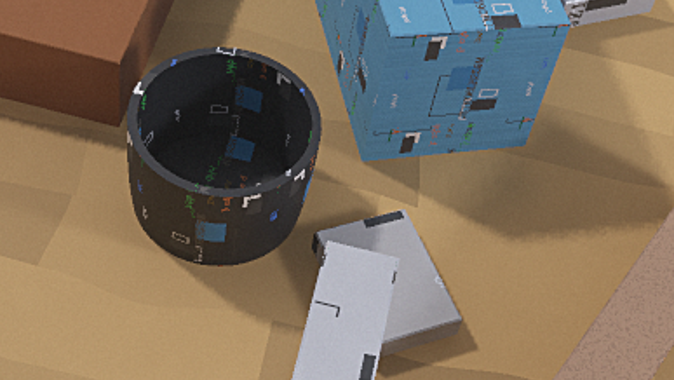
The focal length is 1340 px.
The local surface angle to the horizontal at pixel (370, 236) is 0 degrees.
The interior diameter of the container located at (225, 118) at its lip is 75 millimetres.
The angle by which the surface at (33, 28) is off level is 0 degrees.
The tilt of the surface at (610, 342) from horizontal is 0 degrees.
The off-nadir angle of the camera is 38 degrees.
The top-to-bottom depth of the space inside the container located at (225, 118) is 53 millimetres.
